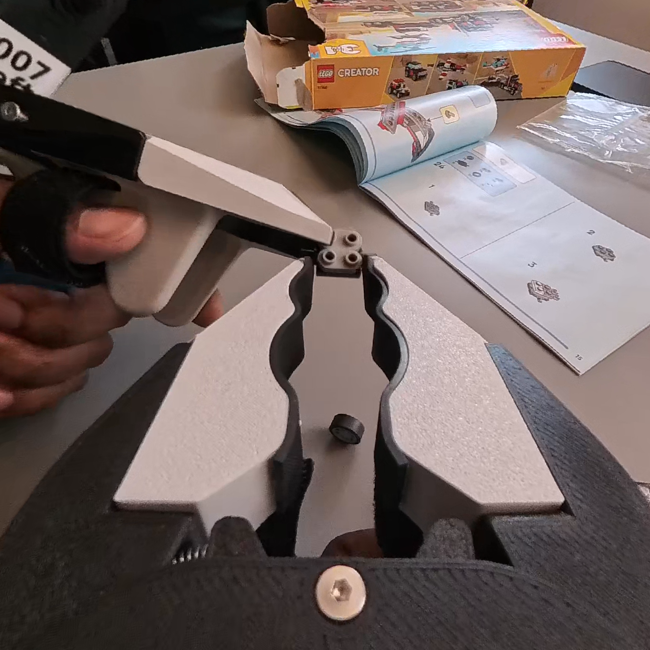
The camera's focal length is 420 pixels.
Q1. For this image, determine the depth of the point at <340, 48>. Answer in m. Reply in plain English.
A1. Roughly 0.368 m from the viewpoint.

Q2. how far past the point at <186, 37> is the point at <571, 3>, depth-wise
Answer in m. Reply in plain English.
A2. Estimated 1.313 m.

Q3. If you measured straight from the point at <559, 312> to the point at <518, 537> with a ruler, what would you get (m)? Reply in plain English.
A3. 0.205 m

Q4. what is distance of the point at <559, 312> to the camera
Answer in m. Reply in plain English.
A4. Looks like 0.233 m.

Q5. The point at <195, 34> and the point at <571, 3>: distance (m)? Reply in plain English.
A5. About 2.453 m.

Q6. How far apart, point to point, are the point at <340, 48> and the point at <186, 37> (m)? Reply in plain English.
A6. Roughly 0.800 m in a straight line.

